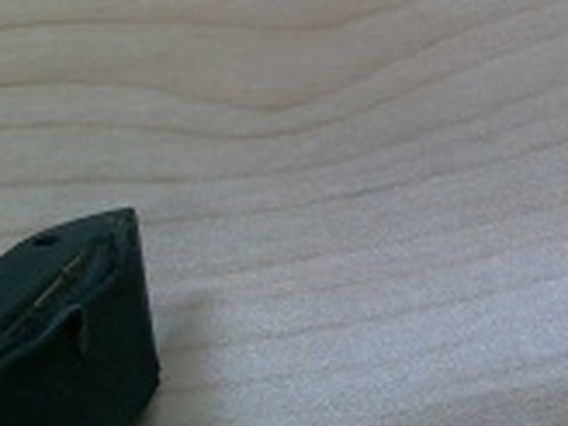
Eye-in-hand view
estimated depth of the spot at (261, 39) = 123 millimetres
estimated depth of the spot at (261, 406) = 98 millimetres
estimated depth of the spot at (154, 368) = 100 millimetres
estimated depth of the spot at (178, 53) = 124 millimetres
estimated depth of the spot at (490, 147) = 107 millimetres
estimated depth of the spot at (552, 181) = 103 millimetres
the spot at (268, 393) camera range = 98 millimetres
